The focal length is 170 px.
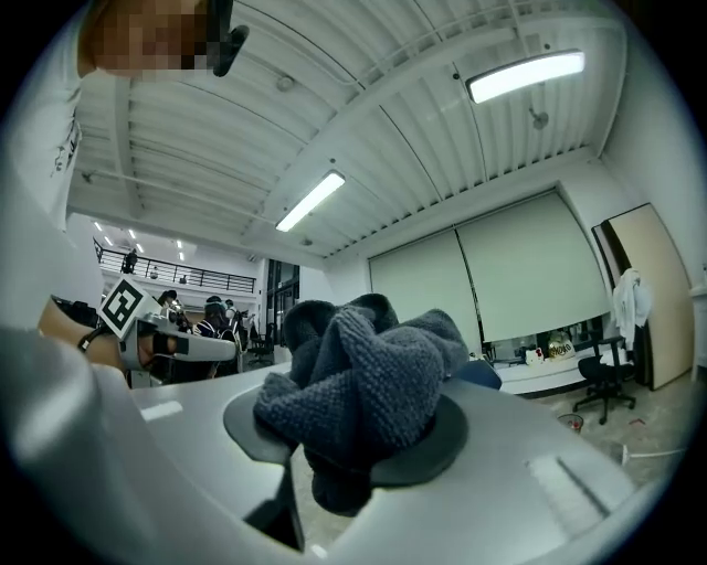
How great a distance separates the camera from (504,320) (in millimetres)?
1785

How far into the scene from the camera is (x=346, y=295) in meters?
3.621

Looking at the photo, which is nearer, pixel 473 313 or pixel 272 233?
pixel 473 313

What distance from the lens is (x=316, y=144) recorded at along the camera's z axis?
1324 millimetres

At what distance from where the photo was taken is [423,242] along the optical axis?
282.0 centimetres

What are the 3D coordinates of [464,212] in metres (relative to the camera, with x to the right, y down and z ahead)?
(1.715, -1.030, 2.151)

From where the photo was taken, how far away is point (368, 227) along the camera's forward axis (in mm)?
3065

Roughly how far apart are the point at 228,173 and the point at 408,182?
7.547 ft

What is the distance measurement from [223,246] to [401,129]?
3.314m

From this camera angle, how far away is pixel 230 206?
6.606 ft

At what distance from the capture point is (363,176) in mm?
1892

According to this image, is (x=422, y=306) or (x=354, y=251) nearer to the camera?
(x=422, y=306)

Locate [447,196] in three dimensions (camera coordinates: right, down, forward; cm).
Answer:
(153.5, -132.7, 228.3)

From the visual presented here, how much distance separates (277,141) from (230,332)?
6.385 ft

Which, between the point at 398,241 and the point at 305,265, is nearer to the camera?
the point at 398,241

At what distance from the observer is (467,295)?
221.5 cm

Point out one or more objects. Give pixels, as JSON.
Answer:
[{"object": "cloth", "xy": [363, 380]}]

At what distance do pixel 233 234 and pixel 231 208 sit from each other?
0.746m
